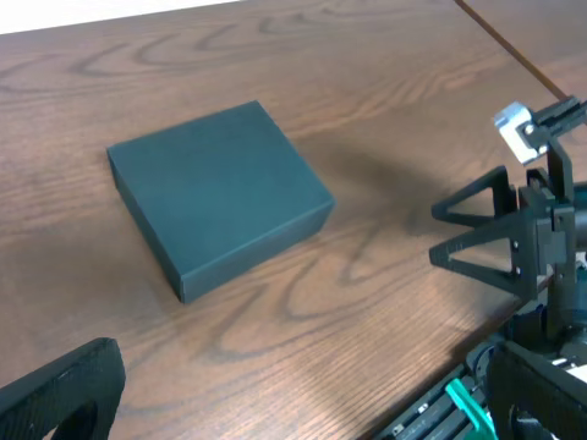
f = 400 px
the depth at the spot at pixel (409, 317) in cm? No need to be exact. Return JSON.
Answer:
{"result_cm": 52}
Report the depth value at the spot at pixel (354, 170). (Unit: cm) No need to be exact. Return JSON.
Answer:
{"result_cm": 63}
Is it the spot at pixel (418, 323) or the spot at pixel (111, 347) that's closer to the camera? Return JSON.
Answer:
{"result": "spot at pixel (111, 347)"}
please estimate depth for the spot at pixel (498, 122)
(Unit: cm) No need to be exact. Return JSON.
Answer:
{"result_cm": 31}
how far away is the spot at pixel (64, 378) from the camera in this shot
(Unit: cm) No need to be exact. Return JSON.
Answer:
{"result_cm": 7}
